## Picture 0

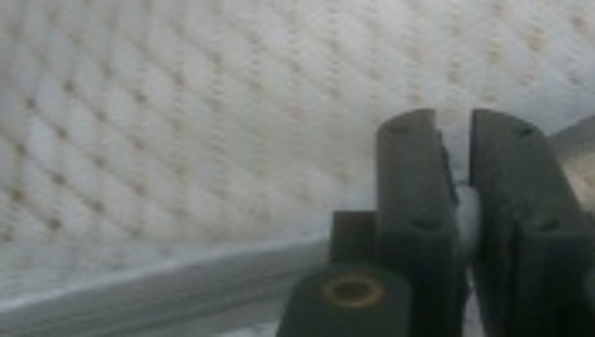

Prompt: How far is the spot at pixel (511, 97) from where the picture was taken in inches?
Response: It's 4 in away.

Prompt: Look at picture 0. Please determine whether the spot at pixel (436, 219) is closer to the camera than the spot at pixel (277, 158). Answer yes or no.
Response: Yes.

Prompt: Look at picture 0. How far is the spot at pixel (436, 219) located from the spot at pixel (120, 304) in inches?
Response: Roughly 2 in.

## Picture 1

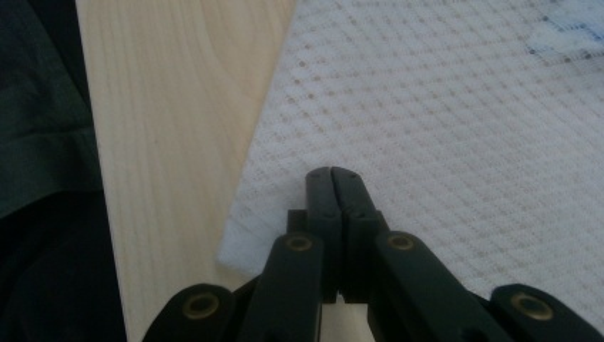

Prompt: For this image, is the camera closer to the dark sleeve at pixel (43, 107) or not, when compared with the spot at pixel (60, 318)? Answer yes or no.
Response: No.

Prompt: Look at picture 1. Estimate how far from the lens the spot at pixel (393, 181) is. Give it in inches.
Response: About 5 in from the camera.

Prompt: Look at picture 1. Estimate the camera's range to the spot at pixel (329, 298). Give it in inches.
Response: Looks like 3 in.

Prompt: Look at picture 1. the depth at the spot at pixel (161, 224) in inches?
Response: The camera is 4 in from the spot at pixel (161, 224).

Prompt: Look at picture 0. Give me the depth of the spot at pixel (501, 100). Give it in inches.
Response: 4 in.

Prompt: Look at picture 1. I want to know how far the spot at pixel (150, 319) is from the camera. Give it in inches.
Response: Approximately 4 in.

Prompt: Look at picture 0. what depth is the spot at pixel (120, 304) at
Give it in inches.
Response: The depth is 4 in.

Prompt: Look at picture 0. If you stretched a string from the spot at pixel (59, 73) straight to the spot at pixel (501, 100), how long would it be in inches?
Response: Looks like 3 in.

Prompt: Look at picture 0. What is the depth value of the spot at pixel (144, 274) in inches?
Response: 4 in.

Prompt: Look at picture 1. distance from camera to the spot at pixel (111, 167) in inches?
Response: It's 5 in away.

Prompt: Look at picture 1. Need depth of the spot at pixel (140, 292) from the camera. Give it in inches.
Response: The depth is 4 in.

